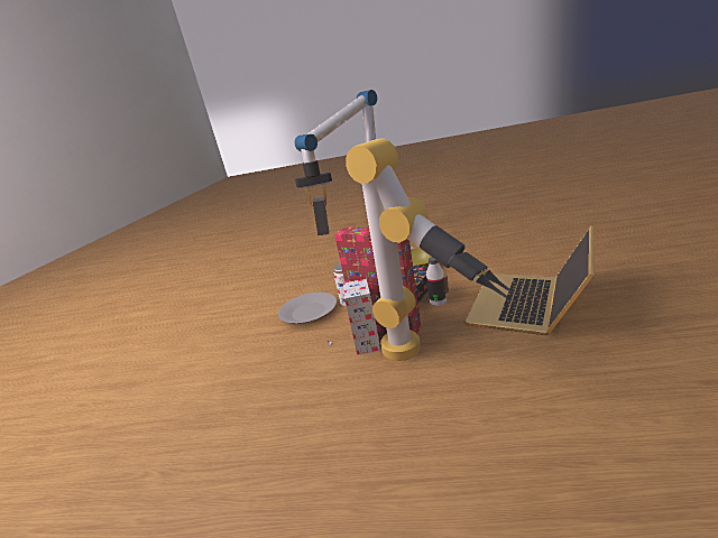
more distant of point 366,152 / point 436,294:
point 436,294
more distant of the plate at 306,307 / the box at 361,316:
the plate
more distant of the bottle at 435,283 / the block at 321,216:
the block
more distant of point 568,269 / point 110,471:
point 568,269
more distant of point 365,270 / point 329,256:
point 329,256
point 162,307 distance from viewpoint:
157.3 cm
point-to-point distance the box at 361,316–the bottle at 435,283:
30.4 cm
